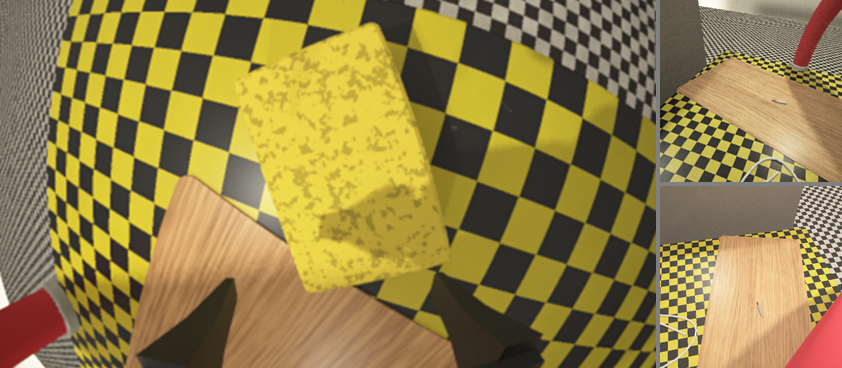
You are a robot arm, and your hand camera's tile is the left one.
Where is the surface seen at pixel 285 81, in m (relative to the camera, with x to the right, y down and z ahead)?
(-0.019, -0.046, 0.125)

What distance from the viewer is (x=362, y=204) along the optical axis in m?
0.128

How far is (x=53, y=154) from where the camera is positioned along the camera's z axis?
0.228m

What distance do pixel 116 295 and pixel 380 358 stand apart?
262 millimetres

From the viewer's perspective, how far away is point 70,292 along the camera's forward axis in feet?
0.885

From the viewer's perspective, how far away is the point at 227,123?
0.571 ft

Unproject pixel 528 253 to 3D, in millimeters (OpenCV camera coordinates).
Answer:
(124, 44, 150)

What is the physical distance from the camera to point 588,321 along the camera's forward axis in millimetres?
145

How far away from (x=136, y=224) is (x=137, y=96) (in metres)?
0.106

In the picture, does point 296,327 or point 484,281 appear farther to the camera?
point 296,327

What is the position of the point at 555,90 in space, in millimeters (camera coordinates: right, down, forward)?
(134, -52, 130)

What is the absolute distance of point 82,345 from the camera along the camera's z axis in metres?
0.298

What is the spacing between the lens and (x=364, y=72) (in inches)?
4.61

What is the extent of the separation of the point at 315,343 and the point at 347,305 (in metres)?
0.043

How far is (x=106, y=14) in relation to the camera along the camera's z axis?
0.595 ft

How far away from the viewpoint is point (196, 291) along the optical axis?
204 millimetres

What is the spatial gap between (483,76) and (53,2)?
100.17 inches

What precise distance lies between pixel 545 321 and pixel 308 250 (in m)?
0.177

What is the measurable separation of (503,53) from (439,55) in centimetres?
3.9
